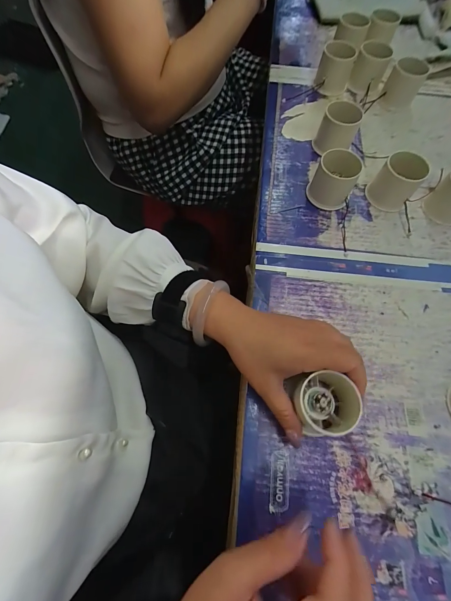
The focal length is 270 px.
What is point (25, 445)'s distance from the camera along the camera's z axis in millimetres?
165

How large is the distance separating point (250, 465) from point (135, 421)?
0.413 feet

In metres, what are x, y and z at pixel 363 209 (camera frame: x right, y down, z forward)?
(0.184, -0.122, 0.363)

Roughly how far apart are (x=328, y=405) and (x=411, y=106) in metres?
0.50

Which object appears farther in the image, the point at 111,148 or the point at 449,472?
the point at 111,148

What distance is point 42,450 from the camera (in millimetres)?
172

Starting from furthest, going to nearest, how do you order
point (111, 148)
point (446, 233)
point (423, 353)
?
point (111, 148), point (446, 233), point (423, 353)

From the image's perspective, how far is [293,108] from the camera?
1.433 ft

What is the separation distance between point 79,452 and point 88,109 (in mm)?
623

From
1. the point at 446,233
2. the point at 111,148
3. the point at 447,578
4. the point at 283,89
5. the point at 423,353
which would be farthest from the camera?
the point at 111,148

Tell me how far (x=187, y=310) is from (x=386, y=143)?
40.8 centimetres

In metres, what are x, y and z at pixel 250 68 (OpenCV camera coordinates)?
(0.057, -0.540, 0.631)

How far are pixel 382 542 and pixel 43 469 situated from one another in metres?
0.27

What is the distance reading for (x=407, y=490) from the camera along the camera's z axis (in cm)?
24.2

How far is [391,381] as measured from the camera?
27.9cm

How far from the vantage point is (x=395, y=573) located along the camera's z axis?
221 millimetres

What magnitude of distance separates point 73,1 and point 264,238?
408 millimetres

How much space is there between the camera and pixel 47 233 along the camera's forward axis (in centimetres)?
24.0

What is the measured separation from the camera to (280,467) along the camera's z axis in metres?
0.25

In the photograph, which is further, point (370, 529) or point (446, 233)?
point (446, 233)

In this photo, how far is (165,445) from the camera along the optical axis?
297 mm

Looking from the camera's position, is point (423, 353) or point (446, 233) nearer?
point (423, 353)

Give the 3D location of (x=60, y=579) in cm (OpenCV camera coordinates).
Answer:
(-10.8, 18.2, 17.7)
